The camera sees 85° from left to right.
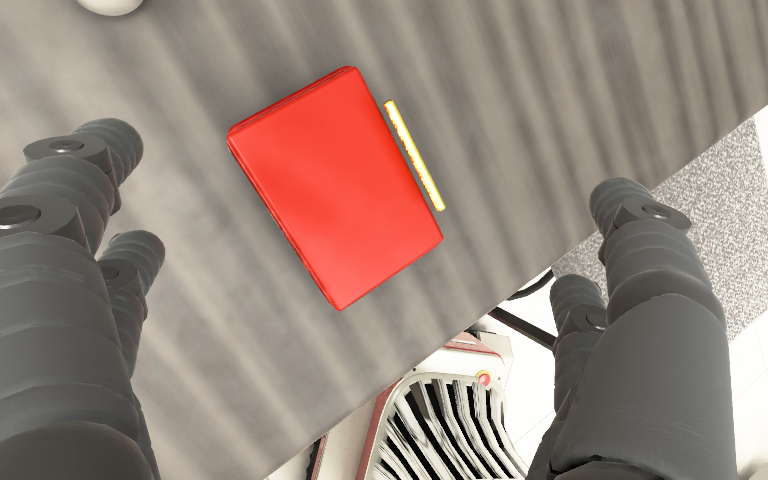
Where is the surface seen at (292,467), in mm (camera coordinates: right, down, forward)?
(-251, 623, 1158)

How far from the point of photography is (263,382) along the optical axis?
310 millimetres

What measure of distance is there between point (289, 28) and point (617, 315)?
27.2cm

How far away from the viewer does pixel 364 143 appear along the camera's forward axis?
0.255 m

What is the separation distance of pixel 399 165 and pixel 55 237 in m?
0.212

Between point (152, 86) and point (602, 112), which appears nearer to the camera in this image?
point (152, 86)

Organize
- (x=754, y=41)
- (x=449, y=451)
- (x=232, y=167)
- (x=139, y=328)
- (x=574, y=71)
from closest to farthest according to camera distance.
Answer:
1. (x=139, y=328)
2. (x=232, y=167)
3. (x=574, y=71)
4. (x=754, y=41)
5. (x=449, y=451)

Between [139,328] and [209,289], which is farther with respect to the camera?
[209,289]

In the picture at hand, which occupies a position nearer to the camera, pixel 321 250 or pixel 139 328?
pixel 139 328

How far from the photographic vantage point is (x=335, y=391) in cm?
33.1

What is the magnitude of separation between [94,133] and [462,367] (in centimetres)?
99.1

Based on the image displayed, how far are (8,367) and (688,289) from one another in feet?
0.328

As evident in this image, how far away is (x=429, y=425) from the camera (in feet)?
2.937

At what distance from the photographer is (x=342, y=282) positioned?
0.263m

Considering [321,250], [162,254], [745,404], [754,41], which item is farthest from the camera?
[745,404]

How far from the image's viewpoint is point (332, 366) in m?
0.326

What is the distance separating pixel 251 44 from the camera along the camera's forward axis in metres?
0.272

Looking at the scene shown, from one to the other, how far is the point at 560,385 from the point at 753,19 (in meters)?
0.514

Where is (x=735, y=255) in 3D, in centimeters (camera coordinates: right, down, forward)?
(54.3, 2.4, 65.3)

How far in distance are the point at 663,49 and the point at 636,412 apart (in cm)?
44.9

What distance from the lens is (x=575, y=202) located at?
0.381m

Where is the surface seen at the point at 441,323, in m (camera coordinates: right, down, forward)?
(0.048, 0.070, 0.353)

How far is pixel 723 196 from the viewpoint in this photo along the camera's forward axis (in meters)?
0.623
